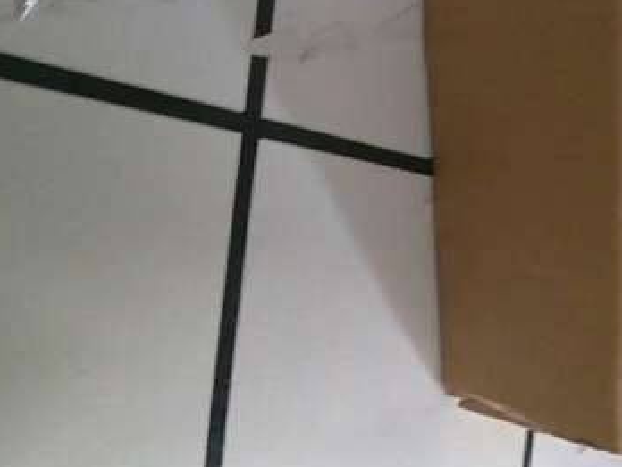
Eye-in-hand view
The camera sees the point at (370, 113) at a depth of 15.2 centimeters.
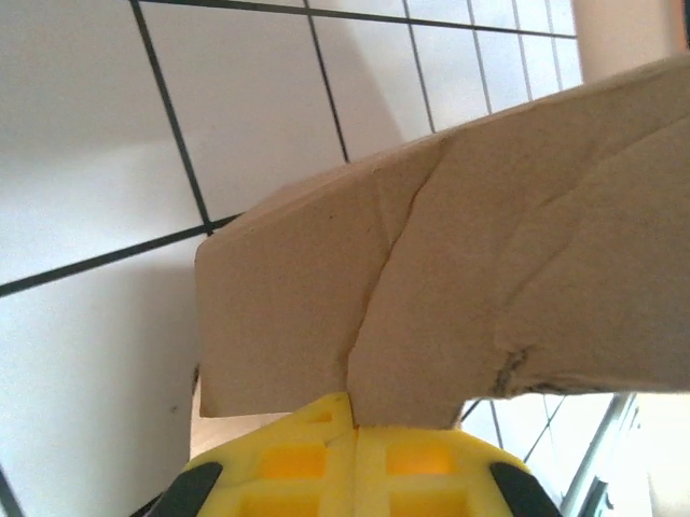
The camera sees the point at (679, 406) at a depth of 66.6 centimeters.
